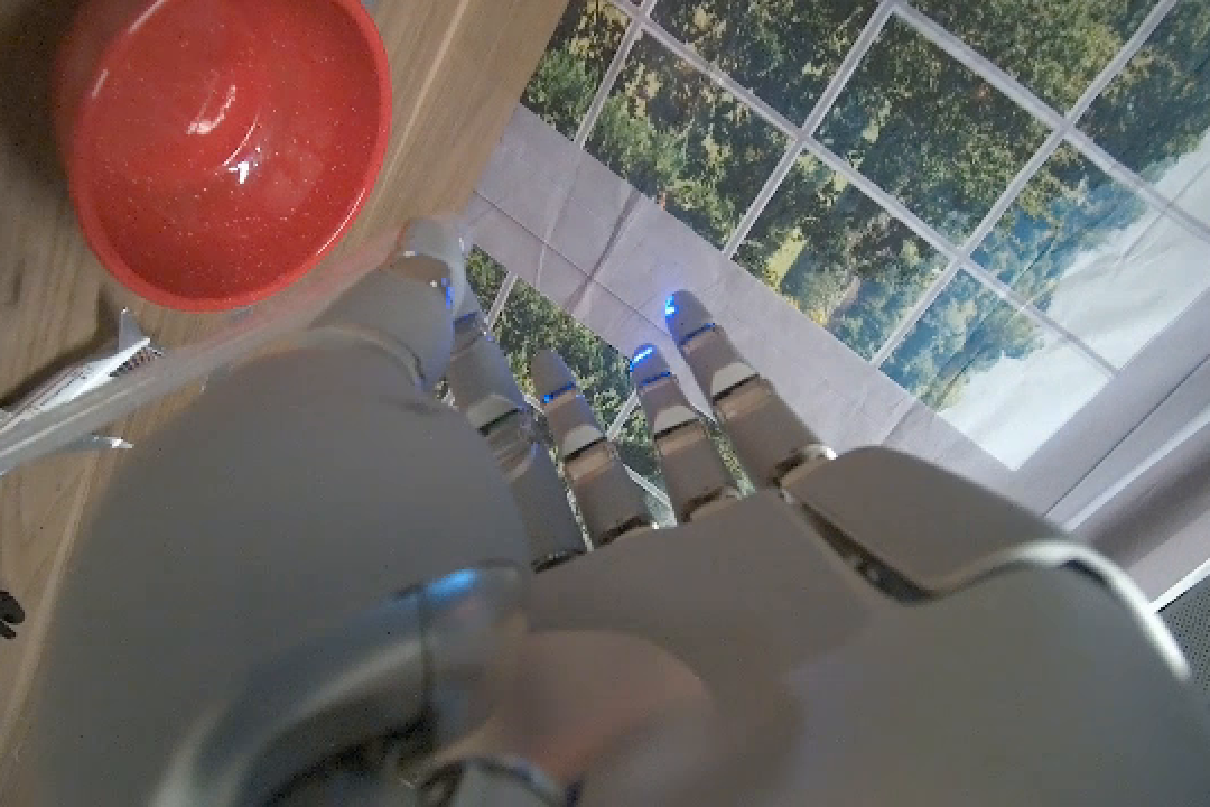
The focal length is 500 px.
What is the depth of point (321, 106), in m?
0.285
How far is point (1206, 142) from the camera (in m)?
0.452
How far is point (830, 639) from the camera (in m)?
0.057
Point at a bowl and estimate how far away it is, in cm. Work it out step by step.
Position in the image: (216, 135)
Opposite edges: (61, 156), (382, 156)
Span in pixels = 382 - 61 = 321 px
Actual span: about 15.4 cm
Depth = focal length * actual span / span in pixels = 500 * 15.4 / 321 = 24.0 cm
